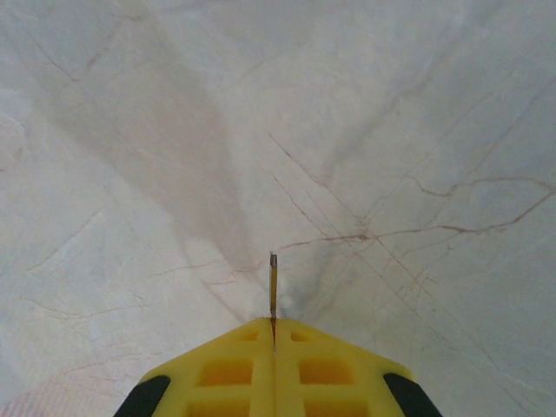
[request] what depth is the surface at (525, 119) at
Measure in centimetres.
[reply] 6.7 cm
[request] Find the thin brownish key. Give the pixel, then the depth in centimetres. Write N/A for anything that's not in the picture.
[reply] (274, 285), 10.7 cm
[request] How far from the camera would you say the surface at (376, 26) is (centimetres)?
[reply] 7.6 cm
